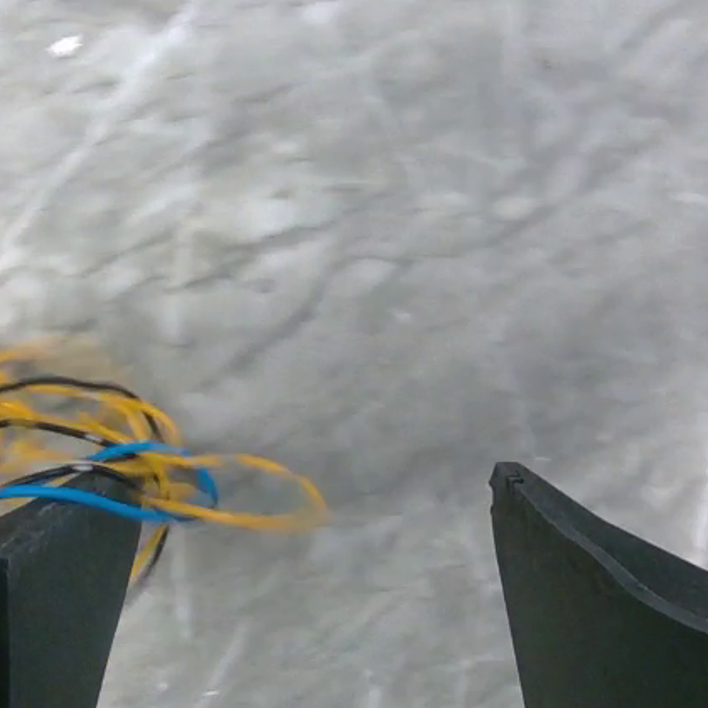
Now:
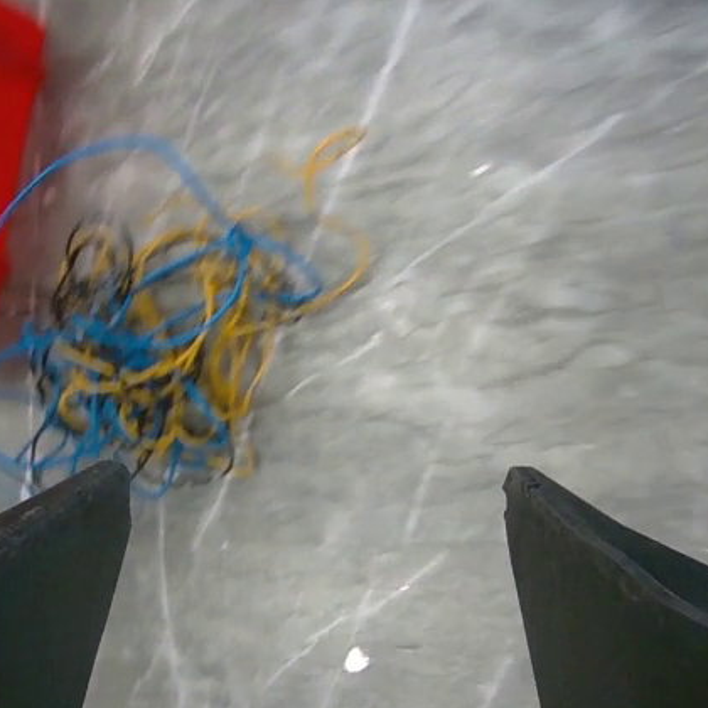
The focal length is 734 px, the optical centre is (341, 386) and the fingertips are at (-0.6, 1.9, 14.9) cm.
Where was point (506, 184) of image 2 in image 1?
[120, 61]
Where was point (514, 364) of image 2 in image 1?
[242, 335]
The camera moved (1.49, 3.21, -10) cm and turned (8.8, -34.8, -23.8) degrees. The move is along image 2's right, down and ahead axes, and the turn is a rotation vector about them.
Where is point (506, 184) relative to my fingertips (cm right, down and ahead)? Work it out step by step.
Same point in image 1: (120, 61)
Lens distortion: small
With the camera's turn undone = (120, 61) rotated by (-8.8, 34.8, 23.8) degrees = (698, 208)
Shift in x = 698 - 506 = 192 px
Pixels from centre = 698 - 341 = 357 px
Depth = (focal length * move right - pixels from centre * move ahead) / shift = (734 * 1.49 - 357 * (-10)) / 192 = (1093.66 - (-3570)) / 192 = 4663.66 / 192 = 24.3 cm
Right of the camera = (x - centre x) * depth / focal length = (506 - 341) * 24.3 / 734 = 5.5 cm
Down from the camera = (y - centre y) * depth / focal length = (184 - 386) * 24.3 / 734 = -6.7 cm
From the fingertips = (right, down, depth) - fingertips = (5.5, -6.7, 24.3) - (-0.6, 1.9, 14.9) = (6.1, -8.6, 9.4) cm
Would closing now pinch that exact spot? no
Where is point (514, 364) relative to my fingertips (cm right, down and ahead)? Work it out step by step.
Same point in image 1: (242, 335)
Lens distortion: small
With the camera's turn undone = (242, 335) rotated by (-8.8, 34.8, 23.8) degrees = (712, 511)
Shift in x = 712 - 514 = 198 px
Pixels from centre = 712 - 341 = 371 px
Depth = (focal length * move right - pixels from centre * move ahead) / shift = (734 * 1.49 - 371 * (-10)) / 198 = (1093.66 - (-3710)) / 198 = 4803.66 / 198 = 24.3 cm
Right of the camera = (x - centre x) * depth / focal length = (514 - 341) * 24.3 / 734 = 5.7 cm
Down from the camera = (y - centre y) * depth / focal length = (364 - 386) * 24.3 / 734 = -0.7 cm
From the fingertips = (right, down, depth) - fingertips = (5.7, -0.7, 24.3) - (-0.6, 1.9, 14.9) = (6.3, -2.6, 9.4) cm
Would closing now pinch that exact spot? no
